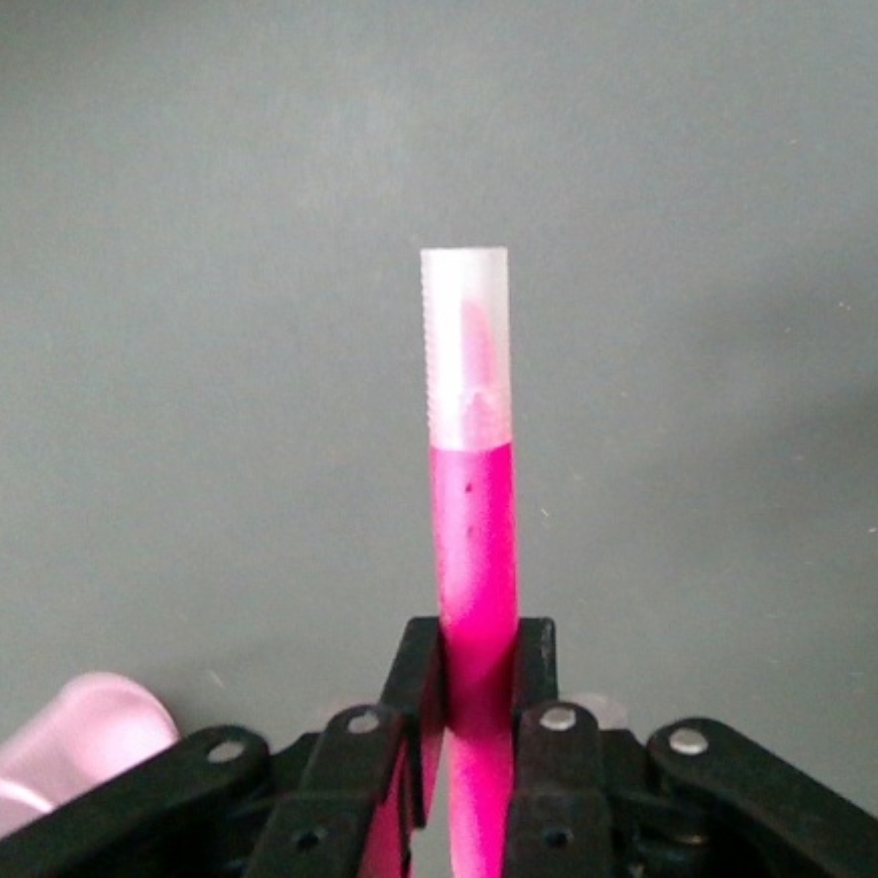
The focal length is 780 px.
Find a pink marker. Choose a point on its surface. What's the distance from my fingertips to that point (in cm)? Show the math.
Where the fingertips would meet: pixel (482, 698), depth ≈ 16.4 cm
Pink marker: pixel (466, 282), depth ≈ 12.5 cm
Ahead = object depth - fingertip depth = 12.5 - 16.4 = -3.9 cm
Right of the fingertips ≈ 0.0 cm
Down from the fingertips ≈ -8.2 cm
Distance = sqrt(ahead^2 + right^2 + down^2) = sqrt((-3.9)^2 + 0.0^2 + (-8.2)^2) = 9.1 cm
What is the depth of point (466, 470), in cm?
13.1
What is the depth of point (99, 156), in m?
0.408
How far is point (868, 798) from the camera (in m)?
0.452
